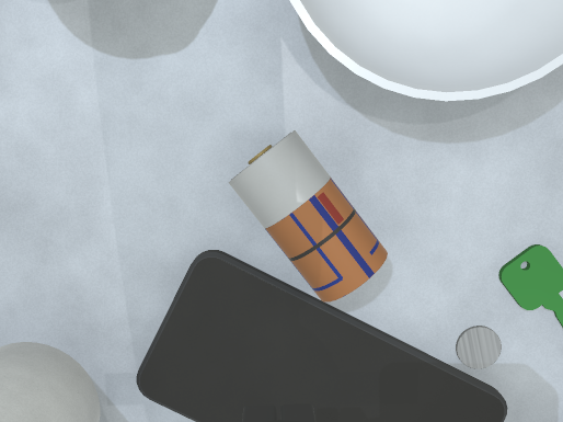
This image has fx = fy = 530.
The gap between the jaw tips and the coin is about 12.9 centimetres.
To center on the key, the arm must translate right.
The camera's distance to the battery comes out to 19.2 centimetres.
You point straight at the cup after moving 8.6 centimetres left and 1.6 centimetres down.
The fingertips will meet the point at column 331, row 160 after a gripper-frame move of 2.3 centimetres right, 6.4 centimetres up and 9.5 centimetres forward.
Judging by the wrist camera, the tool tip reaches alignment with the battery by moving up.
